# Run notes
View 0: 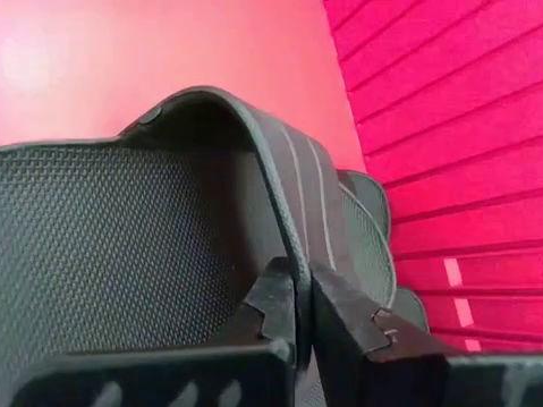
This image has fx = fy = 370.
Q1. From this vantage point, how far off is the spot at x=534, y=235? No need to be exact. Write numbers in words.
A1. nine inches

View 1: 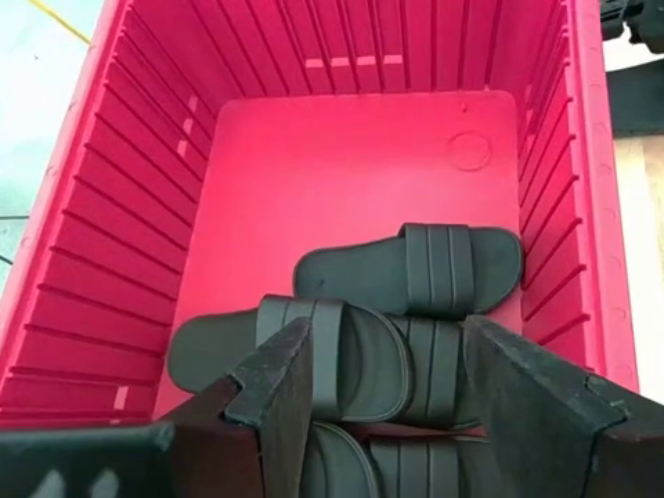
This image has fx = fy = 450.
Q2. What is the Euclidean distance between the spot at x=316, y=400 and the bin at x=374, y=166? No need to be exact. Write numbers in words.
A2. twelve inches

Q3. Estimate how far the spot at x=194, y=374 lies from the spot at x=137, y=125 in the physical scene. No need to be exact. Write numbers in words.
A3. ten inches

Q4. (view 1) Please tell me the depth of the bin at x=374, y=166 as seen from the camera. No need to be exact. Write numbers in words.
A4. twenty-one inches

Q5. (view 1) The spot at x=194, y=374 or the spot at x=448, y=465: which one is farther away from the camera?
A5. the spot at x=194, y=374

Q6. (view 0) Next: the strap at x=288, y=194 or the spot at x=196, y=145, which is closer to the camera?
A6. the strap at x=288, y=194

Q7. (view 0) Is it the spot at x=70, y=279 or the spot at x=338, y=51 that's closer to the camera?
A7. the spot at x=70, y=279

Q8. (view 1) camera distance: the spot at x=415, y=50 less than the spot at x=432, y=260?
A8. nope

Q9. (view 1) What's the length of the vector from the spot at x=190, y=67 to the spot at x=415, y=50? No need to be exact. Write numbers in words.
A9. ten inches

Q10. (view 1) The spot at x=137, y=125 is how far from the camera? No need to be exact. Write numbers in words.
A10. eighteen inches

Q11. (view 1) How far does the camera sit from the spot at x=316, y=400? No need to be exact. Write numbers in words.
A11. fifteen inches

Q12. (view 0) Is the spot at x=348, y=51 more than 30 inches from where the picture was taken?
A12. nope

